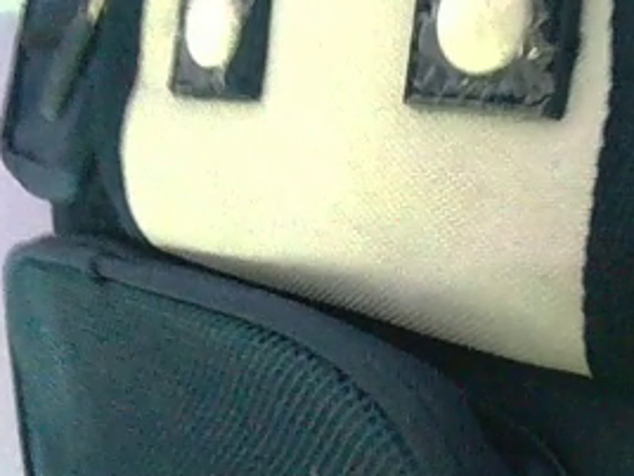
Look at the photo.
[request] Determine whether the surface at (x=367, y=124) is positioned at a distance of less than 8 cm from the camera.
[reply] no
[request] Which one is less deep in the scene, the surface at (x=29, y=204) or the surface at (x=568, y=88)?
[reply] surface at (x=568, y=88)
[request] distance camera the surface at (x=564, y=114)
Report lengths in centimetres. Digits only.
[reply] 11.2
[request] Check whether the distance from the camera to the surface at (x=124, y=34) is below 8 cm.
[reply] no
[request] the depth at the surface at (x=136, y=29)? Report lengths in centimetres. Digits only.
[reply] 18.8
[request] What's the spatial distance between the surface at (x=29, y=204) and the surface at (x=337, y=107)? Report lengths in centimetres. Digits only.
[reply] 62.1
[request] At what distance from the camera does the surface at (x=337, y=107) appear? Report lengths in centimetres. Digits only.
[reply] 14.1
